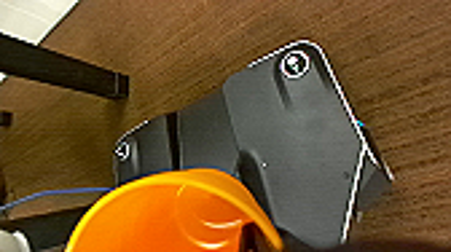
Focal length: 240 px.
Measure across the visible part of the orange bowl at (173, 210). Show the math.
True size: about 8.6 cm
Endpoints: (89, 210), (261, 210)
Size in the image = 261 - 89 = 172 px
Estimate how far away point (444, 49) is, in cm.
54.3
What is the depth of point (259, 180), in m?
0.47
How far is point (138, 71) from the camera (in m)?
0.98
